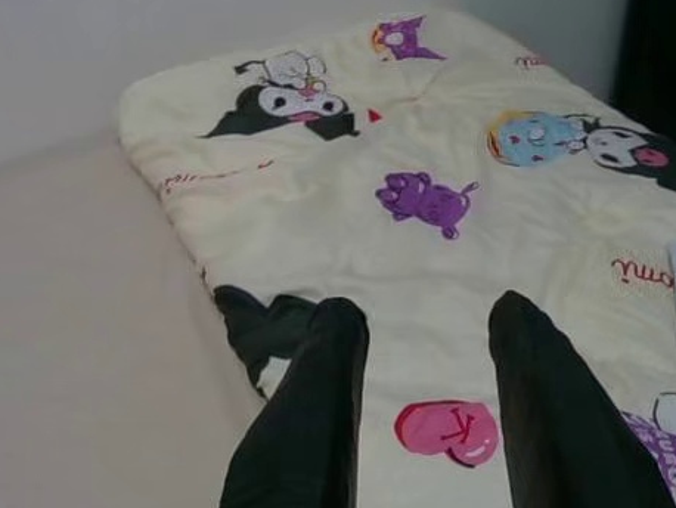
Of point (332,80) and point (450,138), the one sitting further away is point (332,80).
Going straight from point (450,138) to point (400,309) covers thirty-one centimetres.
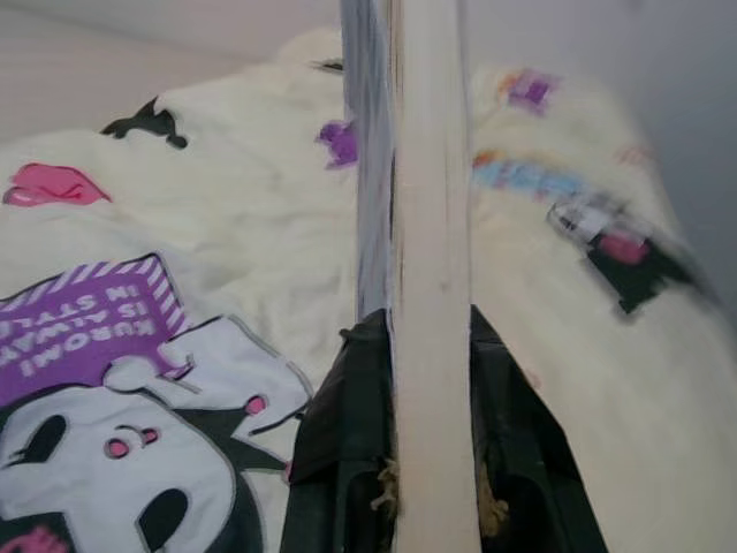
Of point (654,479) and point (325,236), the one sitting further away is point (325,236).
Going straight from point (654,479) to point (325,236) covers twenty-six centimetres.
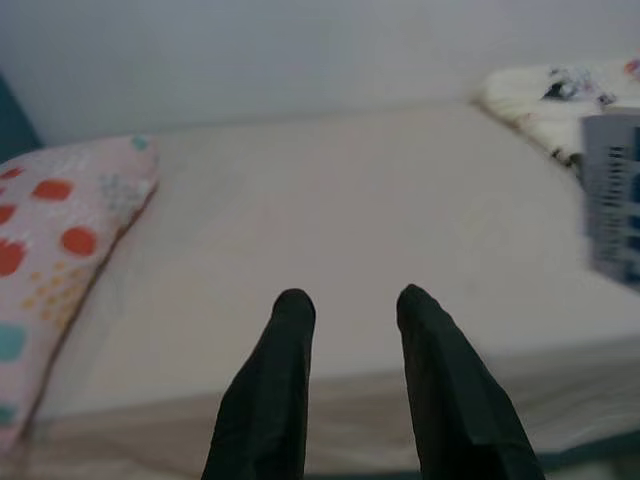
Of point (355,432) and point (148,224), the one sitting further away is point (148,224).
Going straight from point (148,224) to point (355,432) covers fifty-seven centimetres.
